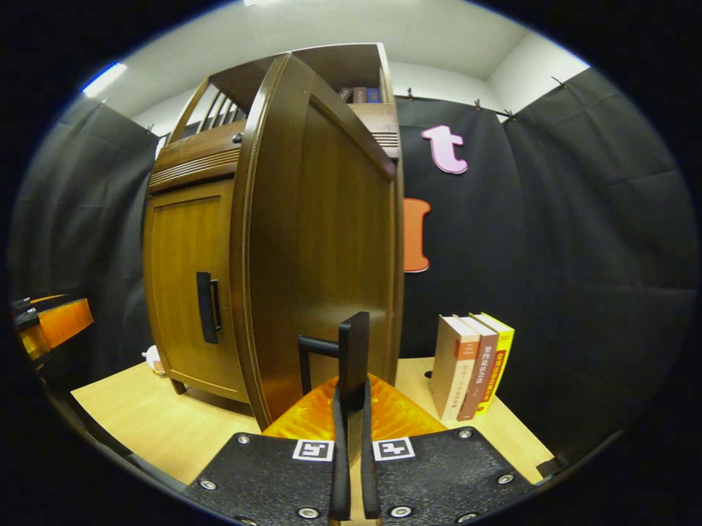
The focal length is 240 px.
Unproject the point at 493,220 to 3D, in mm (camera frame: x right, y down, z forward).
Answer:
(614, -213, 864)

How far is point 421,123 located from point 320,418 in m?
1.232

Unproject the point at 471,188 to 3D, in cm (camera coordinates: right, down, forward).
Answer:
(52.4, -37.4, 87.9)

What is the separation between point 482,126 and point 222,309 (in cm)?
137.9

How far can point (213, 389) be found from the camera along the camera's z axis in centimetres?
40.5

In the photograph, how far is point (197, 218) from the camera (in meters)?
0.393

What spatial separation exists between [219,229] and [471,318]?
0.622 m

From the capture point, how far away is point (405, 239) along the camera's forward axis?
35.39 inches

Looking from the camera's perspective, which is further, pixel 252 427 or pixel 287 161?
pixel 252 427

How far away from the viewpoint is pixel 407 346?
904 millimetres

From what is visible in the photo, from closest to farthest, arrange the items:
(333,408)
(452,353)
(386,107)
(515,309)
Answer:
(333,408) < (386,107) < (452,353) < (515,309)

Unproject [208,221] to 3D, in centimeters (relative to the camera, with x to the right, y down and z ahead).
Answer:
(-27.7, -9.3, 39.0)

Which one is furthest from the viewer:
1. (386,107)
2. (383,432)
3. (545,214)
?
(545,214)

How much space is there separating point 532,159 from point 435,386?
114.8cm

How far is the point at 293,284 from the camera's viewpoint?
16.5cm

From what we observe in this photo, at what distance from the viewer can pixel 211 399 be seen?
45.4 cm

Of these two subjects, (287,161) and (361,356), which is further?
(287,161)

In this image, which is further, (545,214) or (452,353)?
(545,214)

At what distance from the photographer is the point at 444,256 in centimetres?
89.5

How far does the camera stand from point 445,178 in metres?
0.891

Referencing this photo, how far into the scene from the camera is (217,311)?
1.270 feet

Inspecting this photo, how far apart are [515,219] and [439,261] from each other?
1.447 ft

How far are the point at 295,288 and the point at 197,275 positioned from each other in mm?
301
